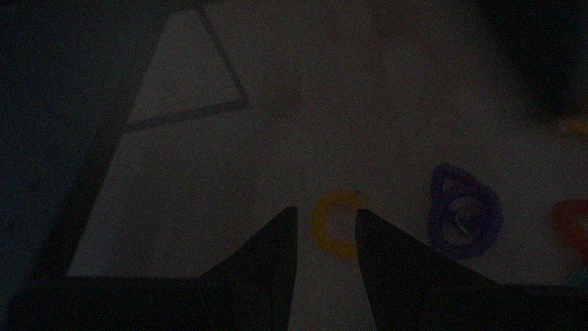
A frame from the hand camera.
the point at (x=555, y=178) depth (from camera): 8.5 inches
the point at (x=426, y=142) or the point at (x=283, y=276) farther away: The point at (x=426, y=142)
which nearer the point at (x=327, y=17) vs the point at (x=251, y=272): The point at (x=251, y=272)
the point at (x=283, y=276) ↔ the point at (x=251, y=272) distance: 0.5 inches
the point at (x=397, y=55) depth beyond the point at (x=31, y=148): 8.2 inches
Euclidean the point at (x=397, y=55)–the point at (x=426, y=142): 5.1 inches
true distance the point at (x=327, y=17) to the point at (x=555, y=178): 13.0 inches
